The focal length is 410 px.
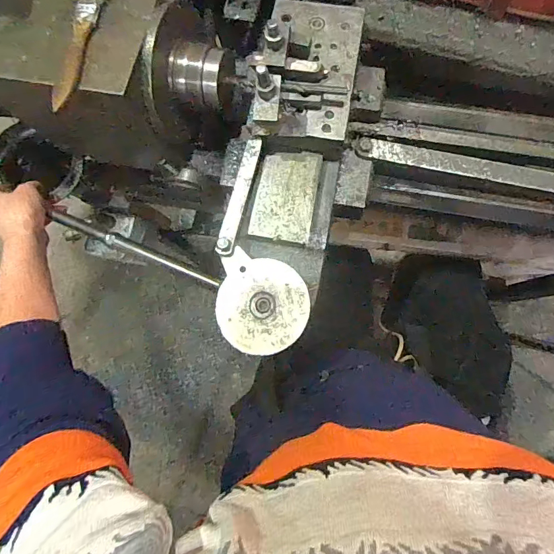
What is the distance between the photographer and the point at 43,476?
288 mm

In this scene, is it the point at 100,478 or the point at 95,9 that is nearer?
the point at 100,478

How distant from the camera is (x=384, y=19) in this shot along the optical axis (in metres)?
0.544

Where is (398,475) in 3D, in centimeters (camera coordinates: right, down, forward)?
(7.8, 11.9, 27.4)

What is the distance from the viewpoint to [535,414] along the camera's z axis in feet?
4.049

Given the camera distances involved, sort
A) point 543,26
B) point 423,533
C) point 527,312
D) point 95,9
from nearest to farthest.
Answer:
point 423,533
point 95,9
point 543,26
point 527,312

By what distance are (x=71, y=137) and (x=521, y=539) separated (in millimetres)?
591

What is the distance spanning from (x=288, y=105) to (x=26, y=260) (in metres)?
0.334

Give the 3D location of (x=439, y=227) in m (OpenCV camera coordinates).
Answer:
(0.252, -0.082, 0.602)

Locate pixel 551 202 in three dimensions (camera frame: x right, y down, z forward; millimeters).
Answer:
(337, -94, 464)

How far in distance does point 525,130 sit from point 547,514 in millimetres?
437

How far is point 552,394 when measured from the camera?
122.9cm

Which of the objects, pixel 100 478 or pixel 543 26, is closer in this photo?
pixel 100 478

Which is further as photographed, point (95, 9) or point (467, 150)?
point (467, 150)

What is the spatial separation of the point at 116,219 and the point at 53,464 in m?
0.496

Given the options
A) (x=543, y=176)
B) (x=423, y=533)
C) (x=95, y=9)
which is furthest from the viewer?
(x=543, y=176)

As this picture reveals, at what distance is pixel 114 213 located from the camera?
0.713 metres

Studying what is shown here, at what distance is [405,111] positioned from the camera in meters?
0.501

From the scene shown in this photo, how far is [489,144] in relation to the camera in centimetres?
49.3

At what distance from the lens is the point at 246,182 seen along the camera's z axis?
0.460m

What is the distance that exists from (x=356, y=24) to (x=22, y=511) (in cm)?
52.3

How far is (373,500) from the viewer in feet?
0.829

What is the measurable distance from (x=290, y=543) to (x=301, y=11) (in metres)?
0.508
